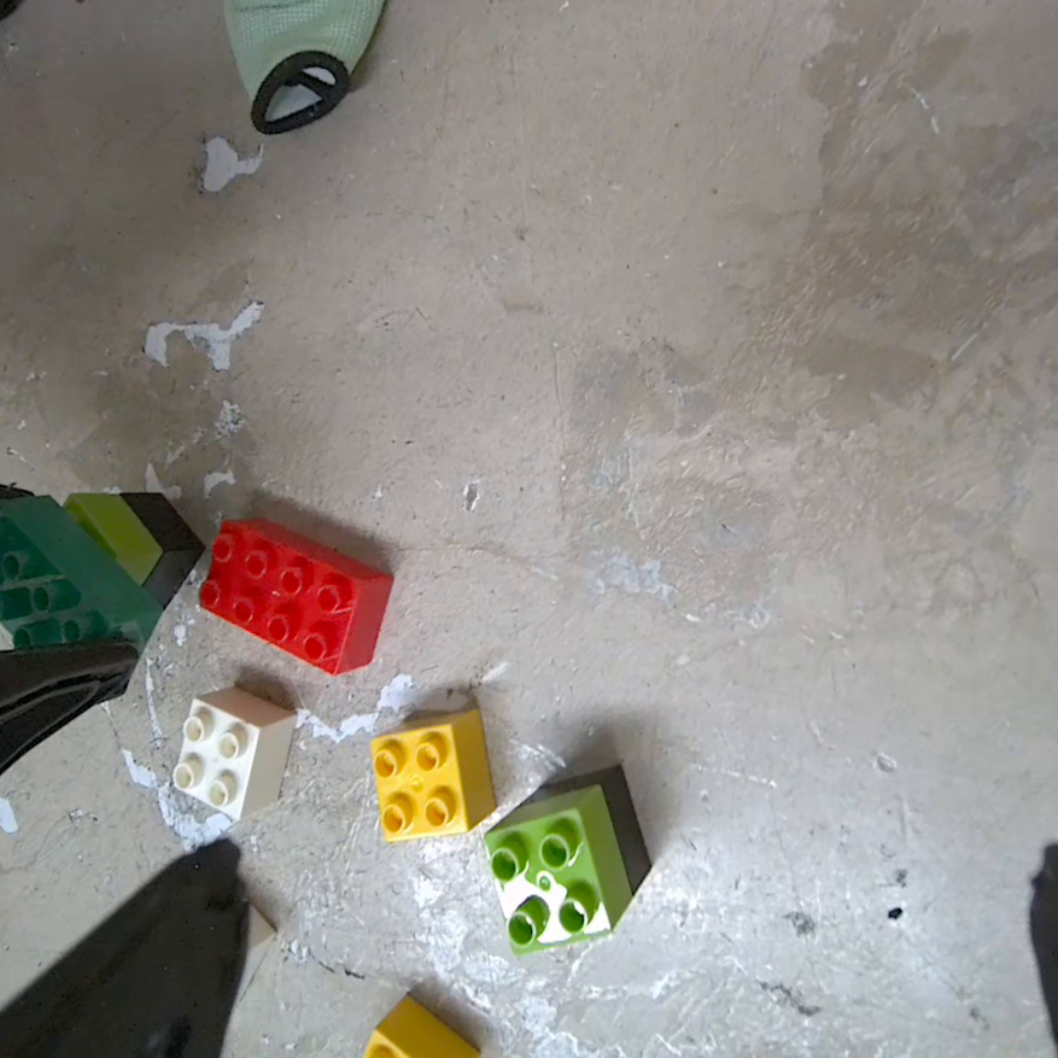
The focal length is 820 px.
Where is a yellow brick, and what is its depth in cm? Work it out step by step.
Pixel: (428, 760)
Edges: (375, 783), (487, 769)
Size in the image = sqrt((487 - 375)**2 + (783 - 769)**2) = 113 px
Real size ~ 3.7 cm
Depth = focal length * real size / size in the image = 820 * 3.7 / 113 = 26.8 cm
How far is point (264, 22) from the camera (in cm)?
30.6
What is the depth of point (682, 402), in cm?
26.4
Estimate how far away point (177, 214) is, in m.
0.337
